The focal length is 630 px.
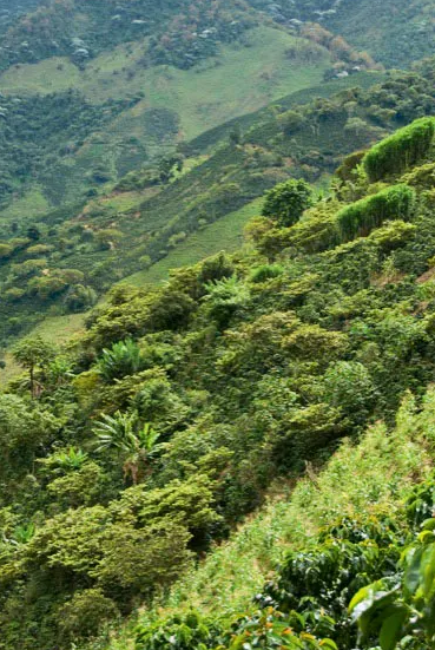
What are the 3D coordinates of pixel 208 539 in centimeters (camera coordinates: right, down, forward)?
(-19, 428, 1260)

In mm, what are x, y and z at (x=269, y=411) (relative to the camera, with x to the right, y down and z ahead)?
(1191, 1976, 14532)

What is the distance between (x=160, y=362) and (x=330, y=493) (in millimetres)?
11225

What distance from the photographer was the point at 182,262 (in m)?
57.6

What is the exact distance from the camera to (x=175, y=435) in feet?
54.1

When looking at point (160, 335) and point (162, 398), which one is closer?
point (162, 398)

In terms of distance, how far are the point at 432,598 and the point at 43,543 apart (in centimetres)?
1317

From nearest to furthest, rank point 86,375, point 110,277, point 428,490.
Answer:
1. point 428,490
2. point 86,375
3. point 110,277

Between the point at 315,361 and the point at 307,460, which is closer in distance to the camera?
the point at 307,460

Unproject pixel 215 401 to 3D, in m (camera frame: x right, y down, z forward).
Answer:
(-0.07, 2.13, 17.61)

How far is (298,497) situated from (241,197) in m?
58.6

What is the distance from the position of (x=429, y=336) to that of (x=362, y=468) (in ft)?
13.0

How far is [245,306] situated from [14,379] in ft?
34.2

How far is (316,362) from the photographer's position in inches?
616

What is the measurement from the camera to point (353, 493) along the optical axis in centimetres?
944

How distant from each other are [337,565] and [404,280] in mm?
14249

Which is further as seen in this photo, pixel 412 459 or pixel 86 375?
pixel 86 375

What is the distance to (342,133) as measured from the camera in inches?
3023

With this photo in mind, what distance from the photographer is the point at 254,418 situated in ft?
48.7

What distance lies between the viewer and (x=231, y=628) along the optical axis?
172 inches

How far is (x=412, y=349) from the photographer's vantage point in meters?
13.5

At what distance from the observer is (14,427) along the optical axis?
20228 mm

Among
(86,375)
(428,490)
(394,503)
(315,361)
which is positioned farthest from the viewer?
(86,375)
